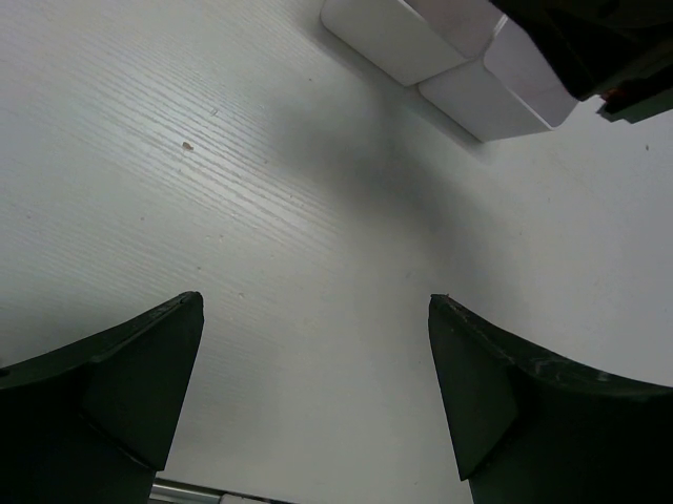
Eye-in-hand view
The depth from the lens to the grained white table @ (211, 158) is 27.2 cm.
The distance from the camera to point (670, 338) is 54.8 cm.
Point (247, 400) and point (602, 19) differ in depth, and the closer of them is point (602, 19).
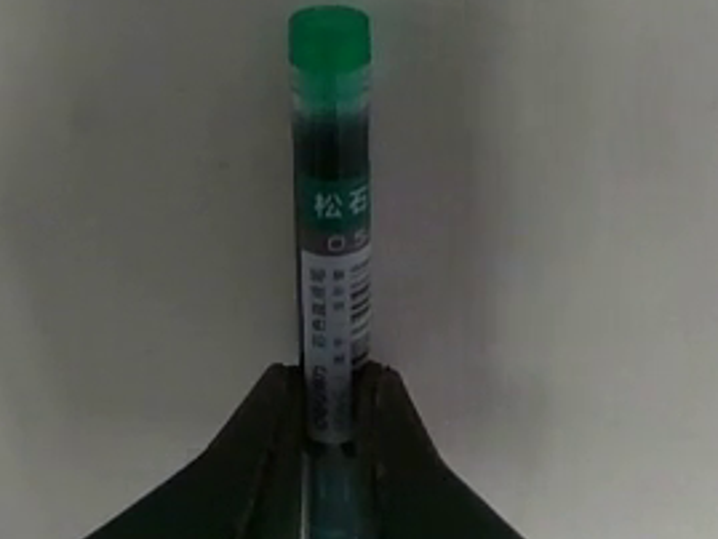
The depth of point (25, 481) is 17.9 cm.
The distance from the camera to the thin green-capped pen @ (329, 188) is 12.8 cm.
